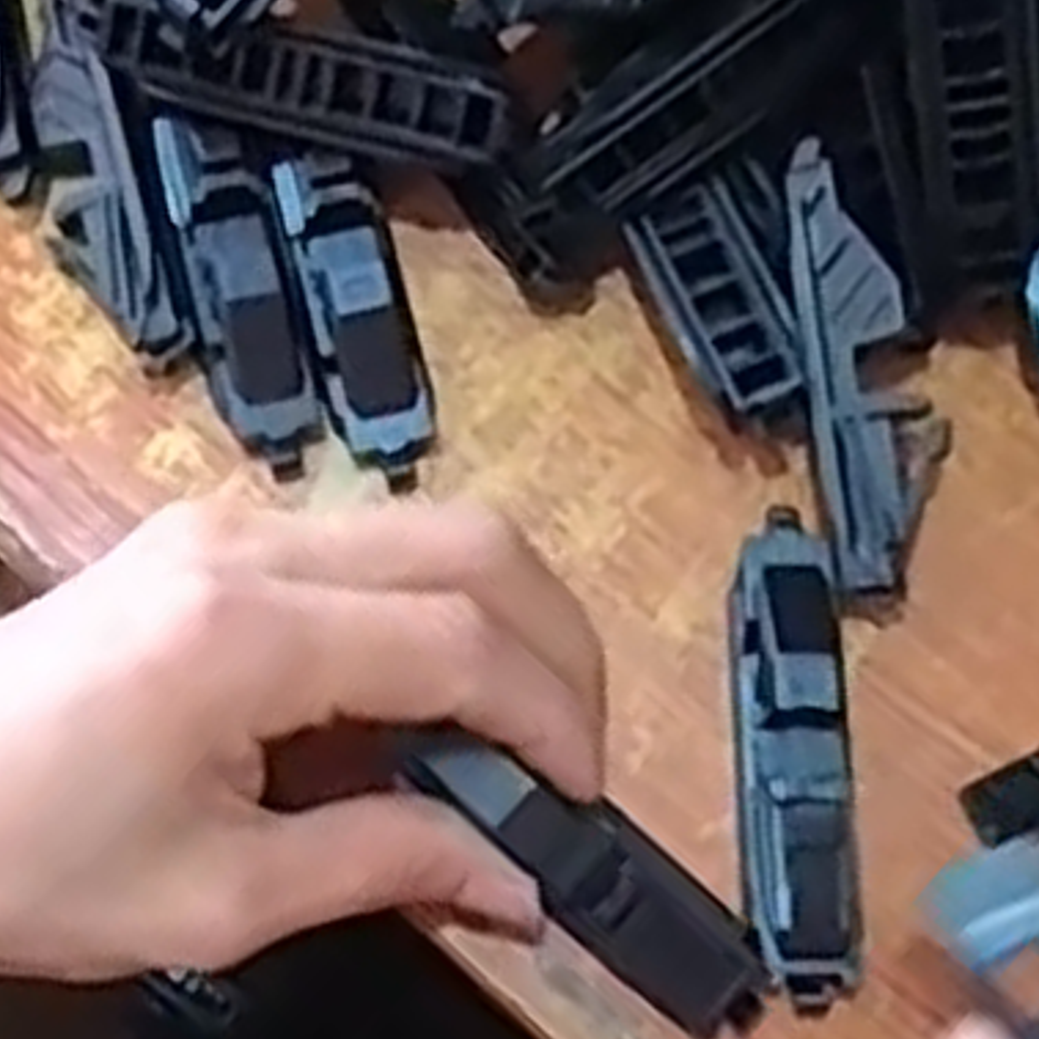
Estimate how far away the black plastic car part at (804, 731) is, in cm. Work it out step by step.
Edge pixels: (775, 510), (808, 1010)
Real size ≈ 8.5 cm
Apparent size = √((808 − 775)² + (1010 − 510)²) = 501 px
Focal length ≈ 1900 px
Distance = focal length × real size / apparent size = 1900 × 8.5 / 501 = 32.2 cm
